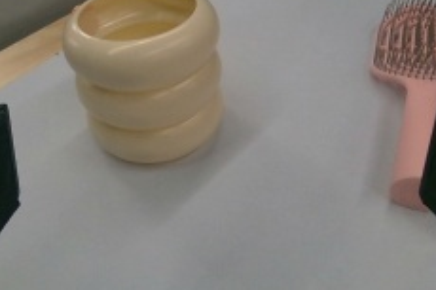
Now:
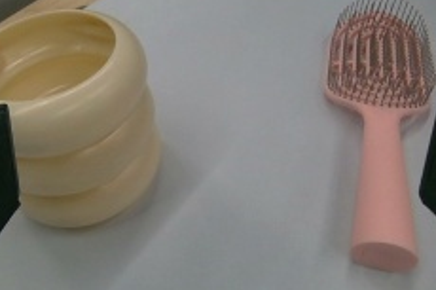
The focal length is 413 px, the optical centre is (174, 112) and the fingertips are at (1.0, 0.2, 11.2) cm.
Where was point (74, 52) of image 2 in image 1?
[155, 19]
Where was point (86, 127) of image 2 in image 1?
[166, 70]
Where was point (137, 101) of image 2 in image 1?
[208, 57]
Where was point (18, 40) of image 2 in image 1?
[110, 6]
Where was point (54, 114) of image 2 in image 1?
[141, 54]
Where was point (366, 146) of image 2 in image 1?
[407, 112]
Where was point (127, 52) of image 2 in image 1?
[205, 15]
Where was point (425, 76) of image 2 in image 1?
out of view
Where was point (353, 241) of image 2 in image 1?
[393, 180]
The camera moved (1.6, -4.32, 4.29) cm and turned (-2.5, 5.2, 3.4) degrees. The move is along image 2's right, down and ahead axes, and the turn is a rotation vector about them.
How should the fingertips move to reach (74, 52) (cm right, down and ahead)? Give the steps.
In image 1: (155, 19)
Lens distortion: small
Corrected for the turn = (155, 19) rotated by (2.5, -5.2, -3.4) degrees = (111, 1)
Parallax in y = 1 - 52 = -51 px
Pixels from centre = 1 - 112 = -111 px
Depth = (focal length * move down - pixels from centre * move ahead) / parallax = (413 * (-4.32) - (-111) * 4.29) / (-51) = (-1784.16 - (-476.19)) / (-51) = -1307.97 / (-51) = 25.6 cm
Right of the camera = (x - centre x) * depth / focal length = (74 - 174) * 25.6 / 413 = -6.2 cm
Down from the camera = (y - centre y) * depth / focal length = (52 - 112) * 25.6 / 413 = -3.7 cm
Offset = (right, down, depth) - fingertips = (-6.2, -3.7, 25.6) - (1.0, 0.2, 11.2) = (-7.2, -3.9, 14.4) cm
Between the fingers? no
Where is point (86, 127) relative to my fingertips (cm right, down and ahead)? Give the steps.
In image 1: (166, 70)
Lens distortion: small
Corrected for the turn = (166, 70) rotated by (2.5, -5.2, -3.4) degrees = (125, 53)
Parallax in y = 53 - 127 = -74 px
Pixels from centre = 53 - 112 = -59 px
Depth = (focal length * move down - pixels from centre * move ahead) / parallax = (413 * (-4.32) - (-59) * 4.29) / (-74) = (-1784.16 - (-253.11)) / (-74) = -1531.05 / (-74) = 20.7 cm
Right of the camera = (x - centre x) * depth / focal length = (86 - 174) * 20.7 / 413 = -4.4 cm
Down from the camera = (y - centre y) * depth / focal length = (127 - 112) * 20.7 / 413 = 0.8 cm
Offset = (right, down, depth) - fingertips = (-4.4, 0.8, 20.7) - (1.0, 0.2, 11.2) = (-5.4, 0.6, 9.5) cm
Between the fingers? no
